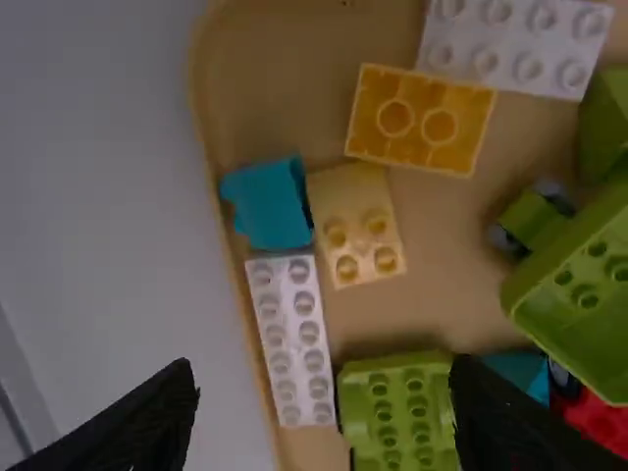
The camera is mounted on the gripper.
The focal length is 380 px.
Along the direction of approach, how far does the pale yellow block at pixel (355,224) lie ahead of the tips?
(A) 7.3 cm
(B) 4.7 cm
(A) 7.3 cm

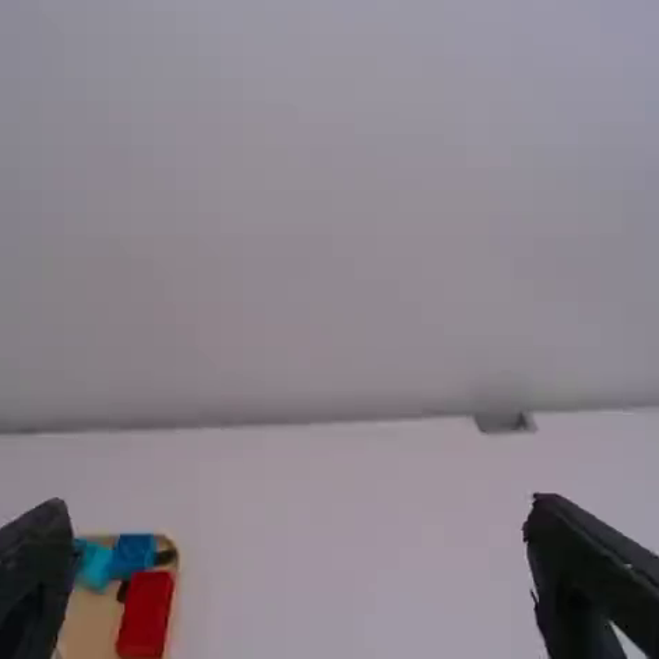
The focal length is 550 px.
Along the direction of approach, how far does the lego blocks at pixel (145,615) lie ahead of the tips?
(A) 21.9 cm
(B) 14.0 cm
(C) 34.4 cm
(A) 21.9 cm

